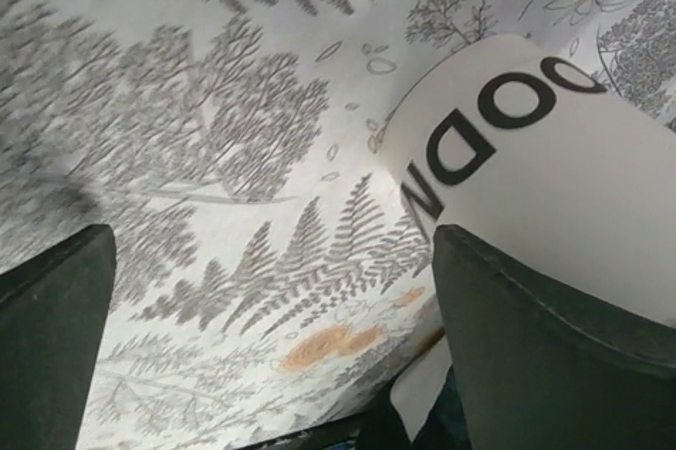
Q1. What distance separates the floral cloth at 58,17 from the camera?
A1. 4.2 inches.

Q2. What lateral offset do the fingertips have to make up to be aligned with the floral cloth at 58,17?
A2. Left: 1.5 inches.

